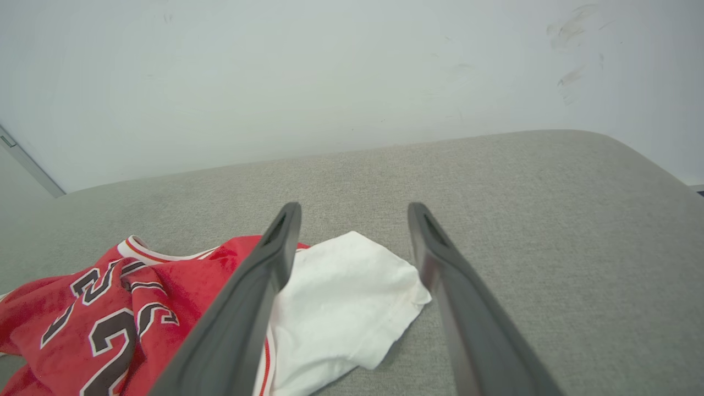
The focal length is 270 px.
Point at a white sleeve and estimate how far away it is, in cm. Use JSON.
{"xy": [353, 297], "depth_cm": 19.7}
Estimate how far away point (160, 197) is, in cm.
42.6
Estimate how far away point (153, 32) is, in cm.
51.4
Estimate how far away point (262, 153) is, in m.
0.654
